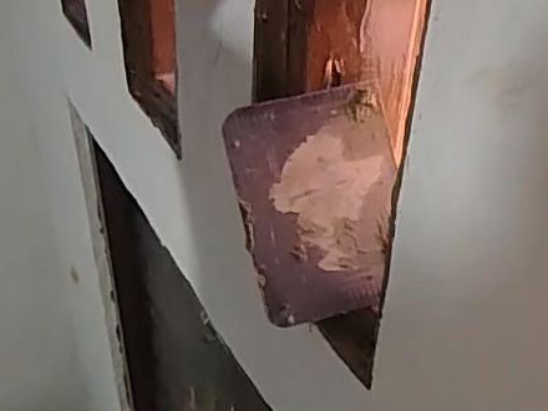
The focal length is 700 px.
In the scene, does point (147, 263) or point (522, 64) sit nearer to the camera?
point (522, 64)

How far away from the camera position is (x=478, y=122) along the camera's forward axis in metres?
0.29

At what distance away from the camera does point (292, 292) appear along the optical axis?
0.45 m

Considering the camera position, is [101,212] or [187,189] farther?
[101,212]

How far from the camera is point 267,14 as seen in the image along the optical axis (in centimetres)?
44.5

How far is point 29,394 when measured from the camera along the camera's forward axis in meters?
1.99

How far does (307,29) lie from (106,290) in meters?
1.13

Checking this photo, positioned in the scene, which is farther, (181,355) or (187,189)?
(181,355)

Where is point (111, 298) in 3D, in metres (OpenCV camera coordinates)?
(-0.342, 0.196, 1.460)

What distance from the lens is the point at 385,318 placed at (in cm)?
38.5

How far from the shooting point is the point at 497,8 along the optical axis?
26.5cm

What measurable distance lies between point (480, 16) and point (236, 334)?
0.42 m

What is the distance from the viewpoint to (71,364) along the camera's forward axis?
198.2 cm

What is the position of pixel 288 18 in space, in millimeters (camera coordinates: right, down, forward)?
(9, -117, 436)

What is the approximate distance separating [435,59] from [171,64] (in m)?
0.47

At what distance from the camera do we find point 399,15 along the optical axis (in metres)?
0.46

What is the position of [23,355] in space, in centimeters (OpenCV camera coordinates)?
(-71.2, 42.6, 196.0)

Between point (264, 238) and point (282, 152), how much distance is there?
0.188ft

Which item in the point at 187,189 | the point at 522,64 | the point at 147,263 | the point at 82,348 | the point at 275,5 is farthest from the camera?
the point at 82,348

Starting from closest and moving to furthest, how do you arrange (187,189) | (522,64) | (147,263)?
(522,64) < (187,189) < (147,263)

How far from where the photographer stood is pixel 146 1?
705 millimetres

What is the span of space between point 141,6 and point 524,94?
0.52 metres
